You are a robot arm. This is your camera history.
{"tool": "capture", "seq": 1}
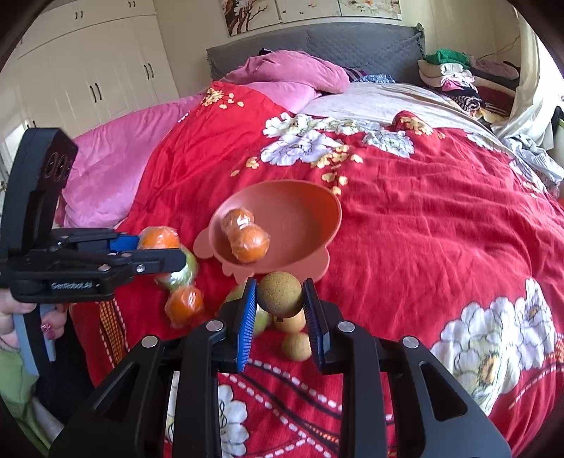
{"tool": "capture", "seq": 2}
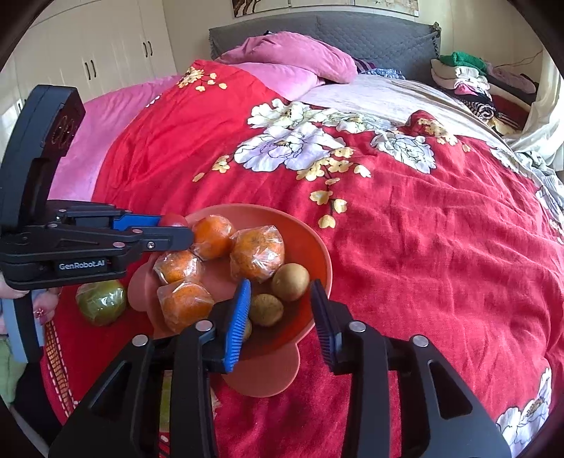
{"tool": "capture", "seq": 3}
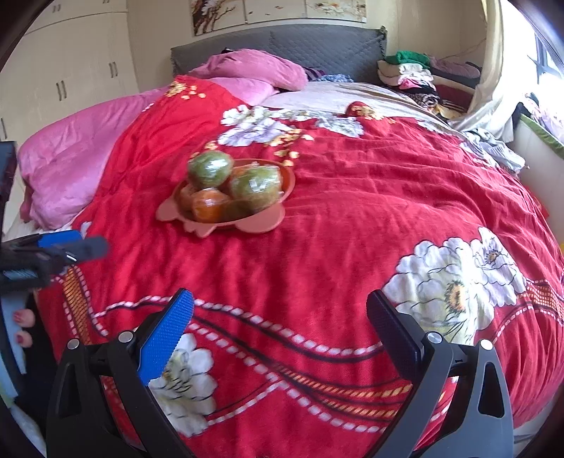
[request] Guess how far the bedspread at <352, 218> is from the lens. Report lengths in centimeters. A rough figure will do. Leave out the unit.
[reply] 20
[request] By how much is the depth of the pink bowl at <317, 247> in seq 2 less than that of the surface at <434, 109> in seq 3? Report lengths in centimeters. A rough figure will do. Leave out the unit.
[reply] 91
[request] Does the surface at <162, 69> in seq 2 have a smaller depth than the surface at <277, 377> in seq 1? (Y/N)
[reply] N
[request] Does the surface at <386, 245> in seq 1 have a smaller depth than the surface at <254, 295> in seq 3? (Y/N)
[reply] N
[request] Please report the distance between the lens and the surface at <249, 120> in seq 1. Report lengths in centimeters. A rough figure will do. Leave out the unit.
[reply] 46
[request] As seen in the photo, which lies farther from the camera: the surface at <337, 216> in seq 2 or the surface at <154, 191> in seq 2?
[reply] surface at <154, 191> in seq 2
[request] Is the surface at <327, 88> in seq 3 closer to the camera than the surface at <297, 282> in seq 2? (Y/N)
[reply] N
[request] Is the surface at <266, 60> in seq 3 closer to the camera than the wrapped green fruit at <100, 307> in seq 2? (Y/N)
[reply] N
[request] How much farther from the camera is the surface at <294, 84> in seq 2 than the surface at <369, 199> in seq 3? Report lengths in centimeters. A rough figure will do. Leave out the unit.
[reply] 30
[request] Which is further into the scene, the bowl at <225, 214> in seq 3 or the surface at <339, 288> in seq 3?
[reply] bowl at <225, 214> in seq 3
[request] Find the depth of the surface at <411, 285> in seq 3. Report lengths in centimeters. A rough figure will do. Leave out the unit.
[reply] 14
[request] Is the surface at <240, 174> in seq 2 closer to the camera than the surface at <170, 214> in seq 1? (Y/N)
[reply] Y
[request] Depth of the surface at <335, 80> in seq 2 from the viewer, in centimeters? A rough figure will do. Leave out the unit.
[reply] 77
